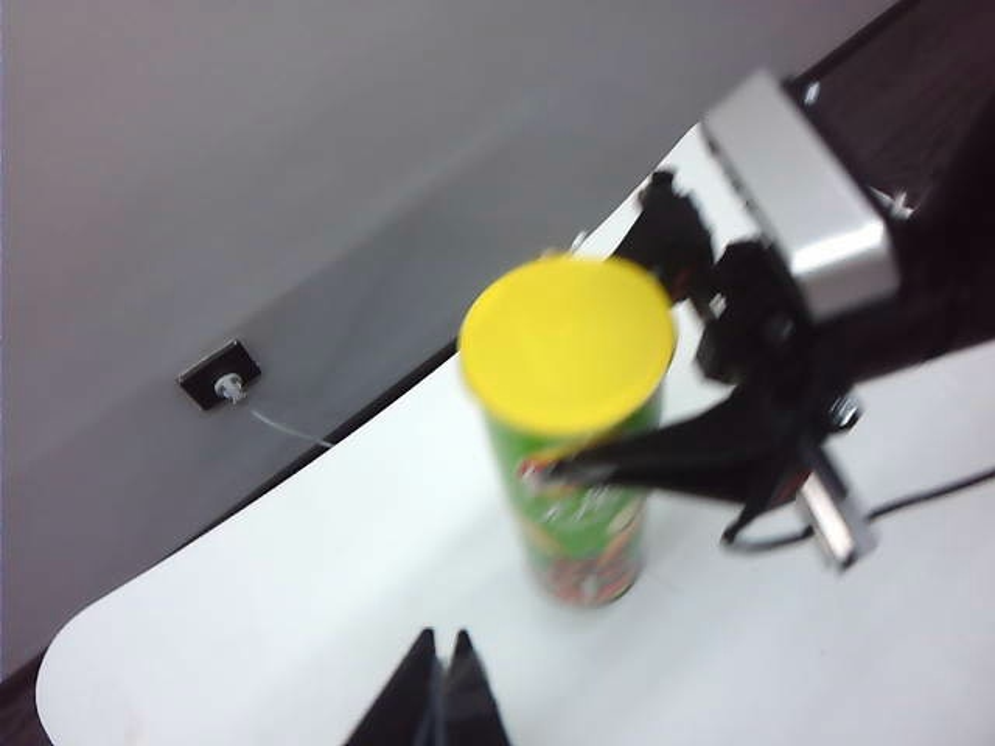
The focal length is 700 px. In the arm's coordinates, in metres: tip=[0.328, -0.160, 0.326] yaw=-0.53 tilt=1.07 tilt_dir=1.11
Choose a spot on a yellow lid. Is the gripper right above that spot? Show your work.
Yellow lid: pixel (566, 341)
Going straight down, the gripper lands: below the image
Gap right in the image ≈ 0.015 m
Gap up in the image ≈ 0.118 m
Image right, in the arm's axes = (cos(yaw), sin(yaw)) = (cos(-0.53), sin(-0.53)) = (0.863, -0.506)
Image up, in the arm's axes = (-sin(yaw), cos(yaw)) = (0.506, 0.863)
Move = gap right × image right + gap up × image up = 0.015 × (0.863, -0.506) + 0.118 × (0.506, 0.863) = (0.073, 0.094) m
Goal = tip + move = (0.328, -0.160) + (0.073, 0.094) = (0.401, -0.066) m
Length of the move = √(0.073² + 0.094²) = 0.119 m
Lined up (within 0.02 m)? 0.119 ≥ 0.02, so no
